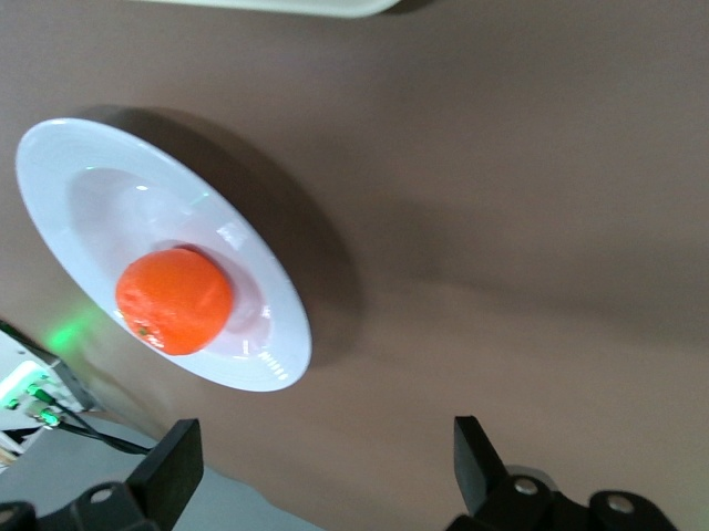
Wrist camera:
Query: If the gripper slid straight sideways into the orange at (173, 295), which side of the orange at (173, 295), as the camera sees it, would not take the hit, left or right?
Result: Left
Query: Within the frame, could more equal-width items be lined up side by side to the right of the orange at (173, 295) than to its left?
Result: Yes
